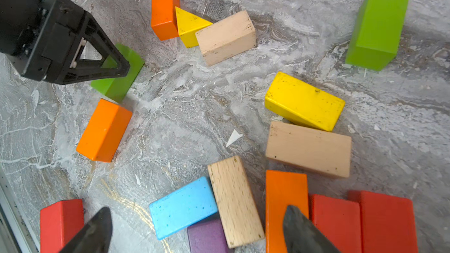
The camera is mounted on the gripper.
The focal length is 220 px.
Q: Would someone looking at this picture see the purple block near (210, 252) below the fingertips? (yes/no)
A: yes
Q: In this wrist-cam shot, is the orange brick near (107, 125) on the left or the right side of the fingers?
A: left
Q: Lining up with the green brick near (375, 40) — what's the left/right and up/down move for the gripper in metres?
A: right: 0.149 metres and up: 0.046 metres
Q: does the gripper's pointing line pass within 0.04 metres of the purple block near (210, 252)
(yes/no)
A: no
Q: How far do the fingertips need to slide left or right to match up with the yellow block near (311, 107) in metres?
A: right: 0.093 metres
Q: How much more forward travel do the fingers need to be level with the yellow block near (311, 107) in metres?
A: 0.097 metres
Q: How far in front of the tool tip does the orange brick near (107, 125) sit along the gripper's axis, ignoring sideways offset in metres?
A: 0.133 metres
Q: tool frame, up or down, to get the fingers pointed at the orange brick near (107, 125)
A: down
